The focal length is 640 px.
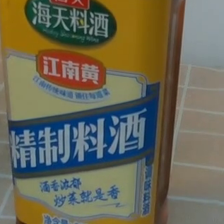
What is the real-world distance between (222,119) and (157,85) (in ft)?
0.75

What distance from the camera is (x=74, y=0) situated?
0.28 m

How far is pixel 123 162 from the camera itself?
31.2 cm

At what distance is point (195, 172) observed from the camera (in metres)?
0.45

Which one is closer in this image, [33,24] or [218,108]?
[33,24]

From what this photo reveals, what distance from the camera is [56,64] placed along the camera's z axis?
295 millimetres

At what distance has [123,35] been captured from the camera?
10.98 inches

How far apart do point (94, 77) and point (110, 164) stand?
4.6cm

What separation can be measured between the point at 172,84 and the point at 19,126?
0.254ft

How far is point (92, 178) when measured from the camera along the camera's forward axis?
320 mm

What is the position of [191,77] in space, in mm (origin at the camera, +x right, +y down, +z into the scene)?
(71, -31, 579)

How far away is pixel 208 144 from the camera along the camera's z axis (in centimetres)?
47.8

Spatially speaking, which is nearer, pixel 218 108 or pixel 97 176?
pixel 97 176

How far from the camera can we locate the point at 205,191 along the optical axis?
0.42 meters

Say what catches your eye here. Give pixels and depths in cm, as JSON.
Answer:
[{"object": "amber bottle", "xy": [88, 119], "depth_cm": 30.5}]

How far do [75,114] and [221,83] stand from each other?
29.0 centimetres

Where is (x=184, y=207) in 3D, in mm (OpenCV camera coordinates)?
(47, 62, 409)
